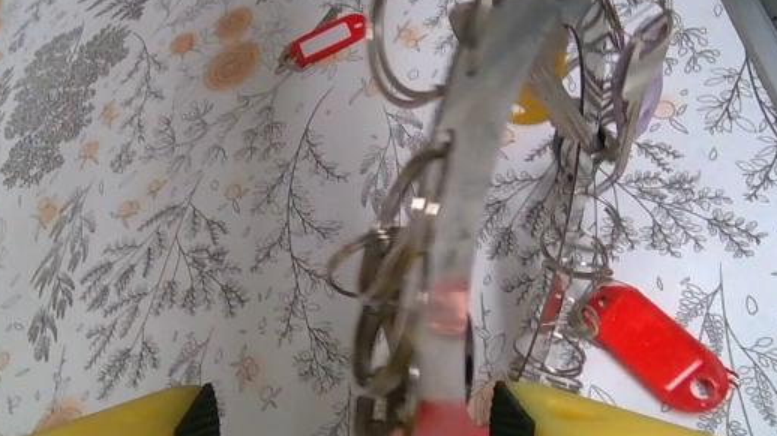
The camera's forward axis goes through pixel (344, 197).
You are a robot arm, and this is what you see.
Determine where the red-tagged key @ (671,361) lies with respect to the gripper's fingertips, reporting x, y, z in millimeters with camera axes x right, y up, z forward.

(103, -19, 92)

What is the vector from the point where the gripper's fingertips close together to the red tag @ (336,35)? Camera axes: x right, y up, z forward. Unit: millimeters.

(-6, 127, 239)

